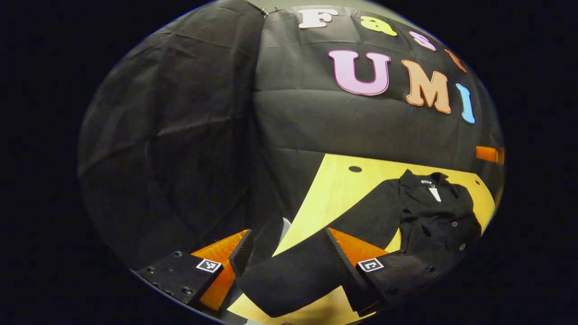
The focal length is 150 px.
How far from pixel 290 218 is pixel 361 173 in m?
0.75

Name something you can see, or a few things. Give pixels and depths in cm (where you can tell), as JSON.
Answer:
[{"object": "pale wooden table", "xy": [333, 189], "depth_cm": 37.7}, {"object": "black shirt", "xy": [429, 216]}]

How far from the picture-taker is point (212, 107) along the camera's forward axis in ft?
1.24

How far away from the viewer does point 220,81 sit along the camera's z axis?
37.7cm

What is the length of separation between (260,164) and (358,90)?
0.69 m

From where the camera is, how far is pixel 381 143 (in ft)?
1.94

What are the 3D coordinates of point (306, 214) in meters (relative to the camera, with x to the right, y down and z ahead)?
(0.040, 0.126, 0.298)

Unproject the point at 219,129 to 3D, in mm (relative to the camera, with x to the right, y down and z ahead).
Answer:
(-231, -129, 421)

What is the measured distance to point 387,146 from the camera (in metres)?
0.59

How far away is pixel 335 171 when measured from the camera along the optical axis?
476 millimetres

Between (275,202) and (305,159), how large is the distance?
40.8 centimetres

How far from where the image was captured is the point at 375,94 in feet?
1.66

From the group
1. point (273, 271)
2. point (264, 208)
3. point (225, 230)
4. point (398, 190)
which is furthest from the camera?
point (264, 208)

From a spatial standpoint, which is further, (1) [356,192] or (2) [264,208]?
(2) [264,208]

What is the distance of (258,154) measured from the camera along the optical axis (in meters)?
0.79

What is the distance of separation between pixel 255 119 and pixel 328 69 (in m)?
0.50

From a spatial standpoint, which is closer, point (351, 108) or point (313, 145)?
point (351, 108)

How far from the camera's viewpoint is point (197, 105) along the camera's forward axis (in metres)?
0.32
